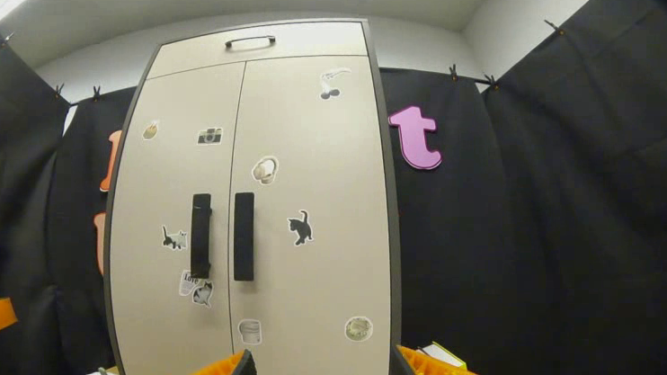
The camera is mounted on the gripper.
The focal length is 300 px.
Operator: Report the depth value at the point at (375, 357). Measure in mm.
Robot: 375
Operator: Of the point at (238, 57) and the point at (515, 308), which lies nearer to the camera?
Robot: point at (238, 57)
Operator: How far is it from the point at (375, 357) over to the point at (479, 45) (mm)?
Robot: 2372
Operator: Is the point at (129, 217) less than 300 mm from the camera? True or false?
Robot: false
